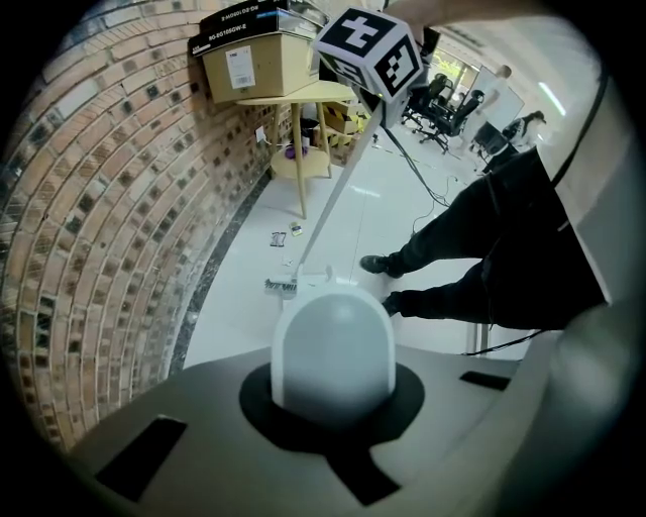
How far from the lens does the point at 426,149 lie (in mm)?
1673

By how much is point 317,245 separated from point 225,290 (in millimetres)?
613

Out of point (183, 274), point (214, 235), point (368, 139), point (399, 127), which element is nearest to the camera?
point (368, 139)

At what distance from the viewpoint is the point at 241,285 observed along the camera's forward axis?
80.4 centimetres

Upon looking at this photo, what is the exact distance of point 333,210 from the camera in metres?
1.067

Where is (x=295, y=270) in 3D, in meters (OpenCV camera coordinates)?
(-0.171, 0.087, 0.869)

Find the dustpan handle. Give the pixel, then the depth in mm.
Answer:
[341,184], 304 mm

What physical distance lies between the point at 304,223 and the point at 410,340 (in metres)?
0.983

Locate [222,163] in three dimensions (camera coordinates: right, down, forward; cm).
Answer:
(-52.9, -47.7, 62.9)

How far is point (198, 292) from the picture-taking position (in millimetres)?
685

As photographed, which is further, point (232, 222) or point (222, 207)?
point (232, 222)

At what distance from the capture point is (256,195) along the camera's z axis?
1.034 meters

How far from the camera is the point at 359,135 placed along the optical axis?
1.022 metres

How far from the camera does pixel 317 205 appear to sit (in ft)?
3.533

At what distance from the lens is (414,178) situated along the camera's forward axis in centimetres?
133.1

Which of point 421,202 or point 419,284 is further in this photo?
point 421,202

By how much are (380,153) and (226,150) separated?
150.8cm

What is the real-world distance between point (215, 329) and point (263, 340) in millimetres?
292
